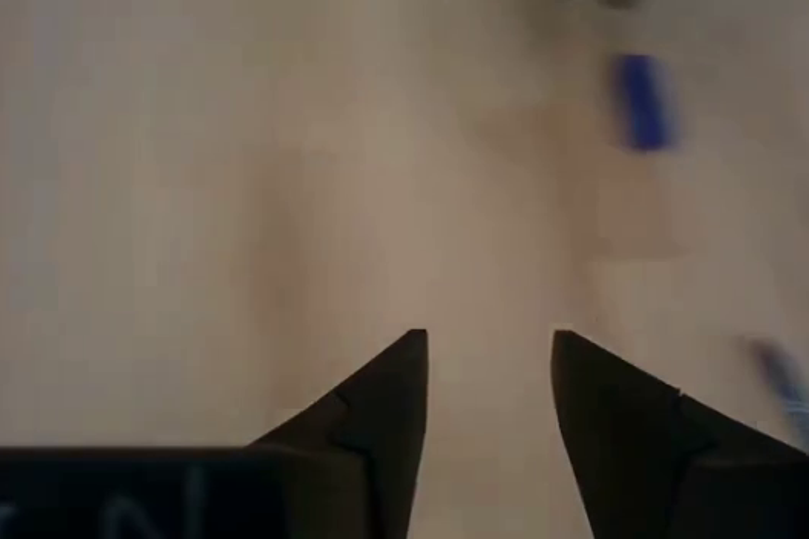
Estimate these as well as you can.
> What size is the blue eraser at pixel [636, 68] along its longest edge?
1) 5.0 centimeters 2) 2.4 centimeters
1) 5.0 centimeters
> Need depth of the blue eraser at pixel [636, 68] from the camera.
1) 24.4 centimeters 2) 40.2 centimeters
1) 24.4 centimeters
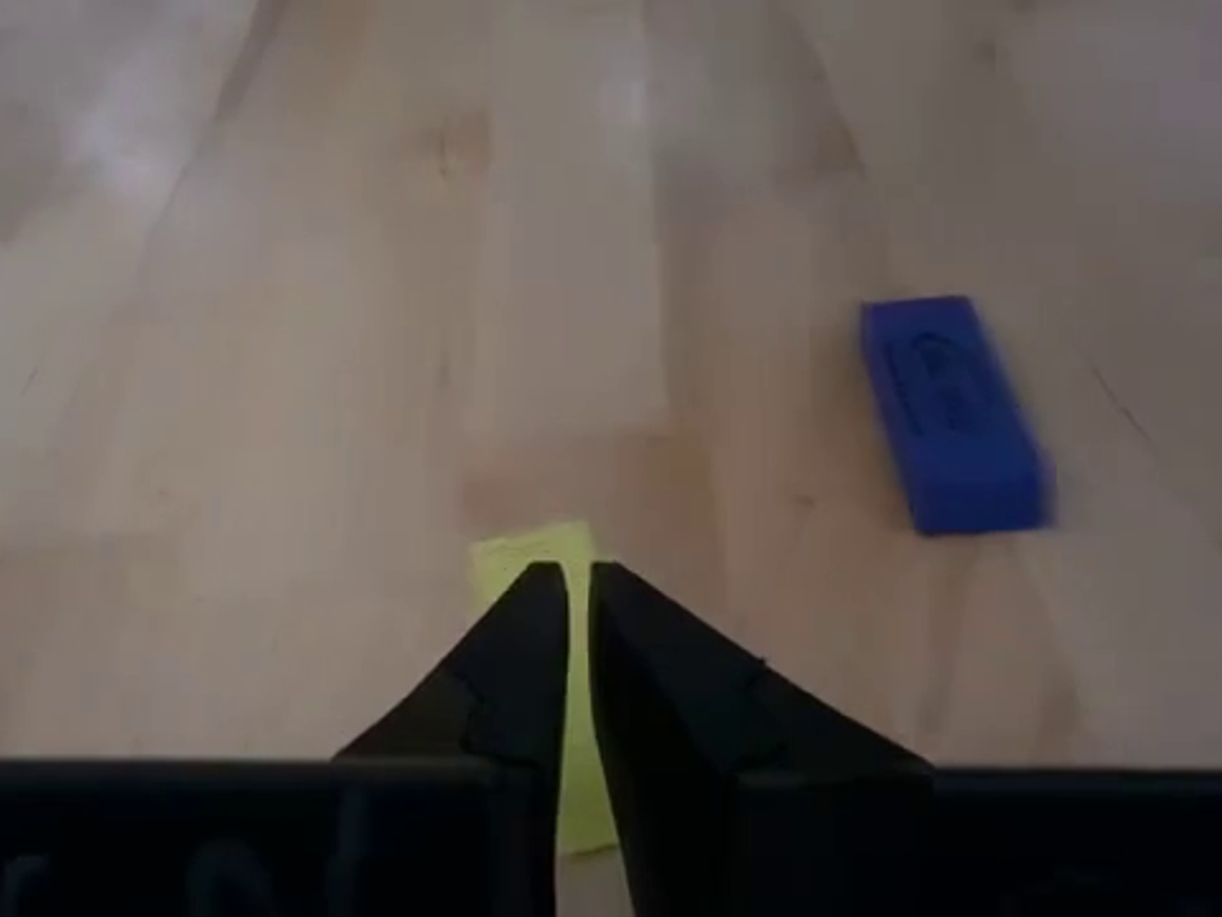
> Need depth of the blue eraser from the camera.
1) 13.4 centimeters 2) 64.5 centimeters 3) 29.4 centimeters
1) 13.4 centimeters
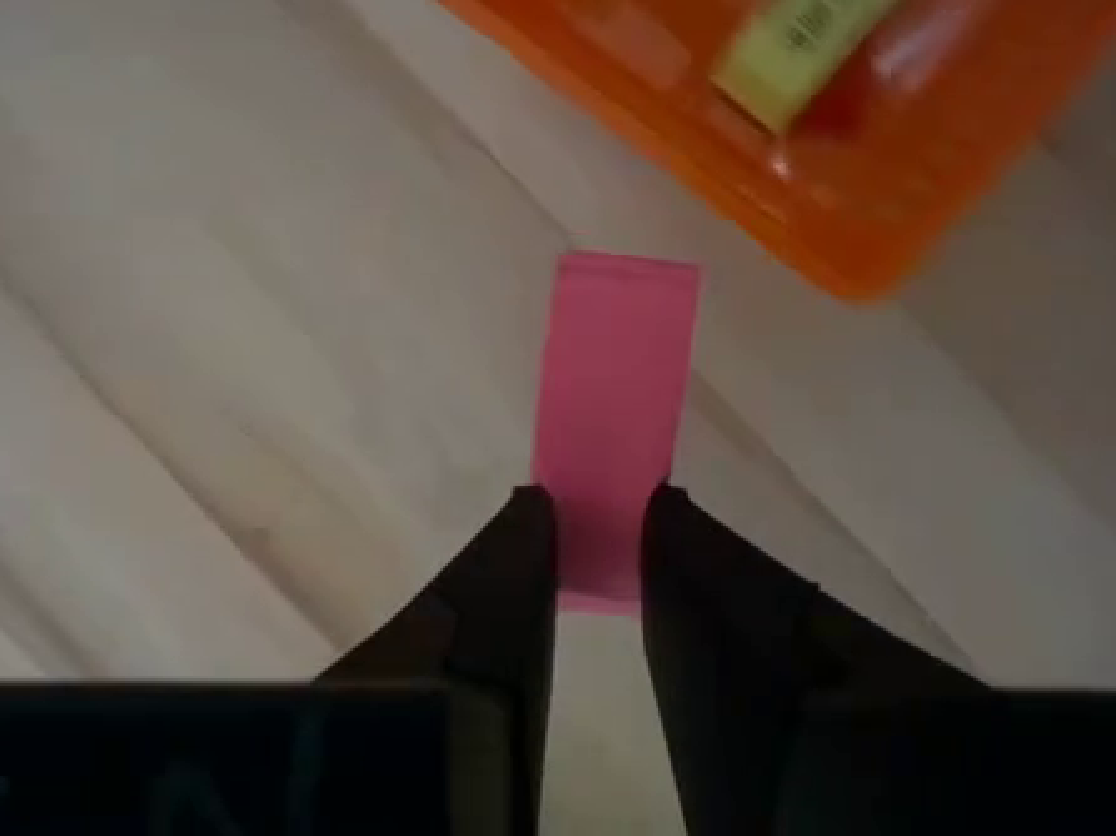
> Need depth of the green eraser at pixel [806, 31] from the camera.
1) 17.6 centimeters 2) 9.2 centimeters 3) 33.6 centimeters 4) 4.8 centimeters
1) 17.6 centimeters
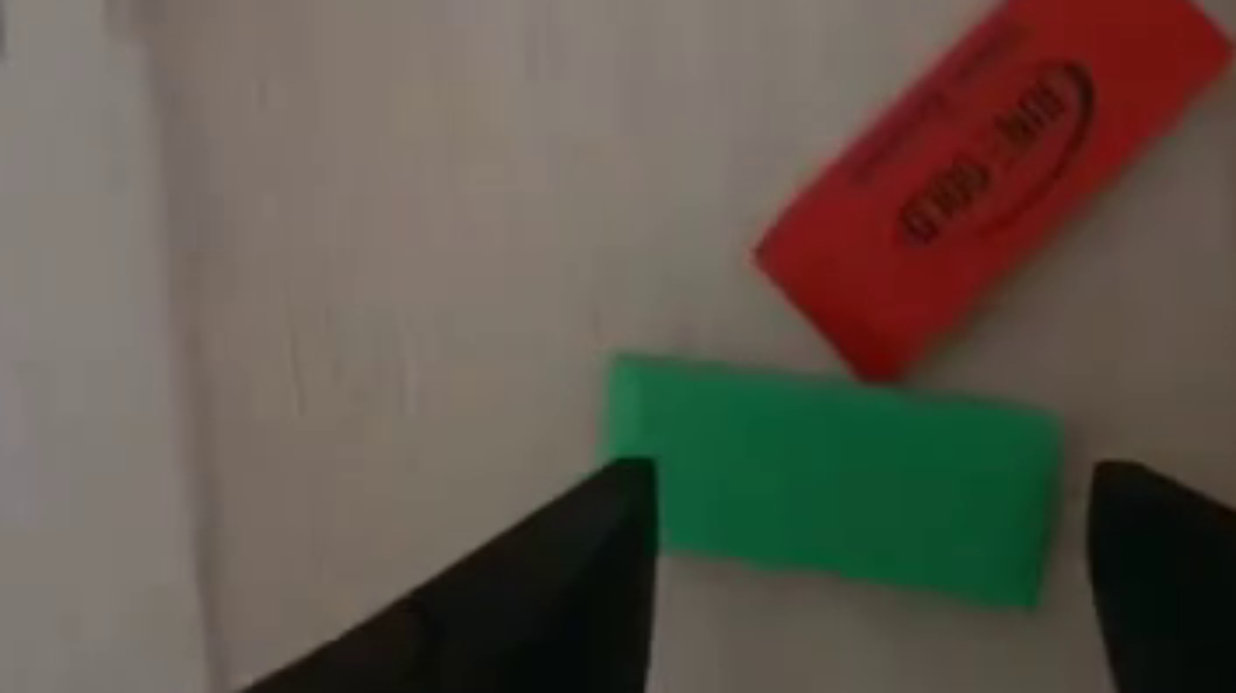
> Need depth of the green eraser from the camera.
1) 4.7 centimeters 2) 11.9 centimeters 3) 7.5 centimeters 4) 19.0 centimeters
2) 11.9 centimeters
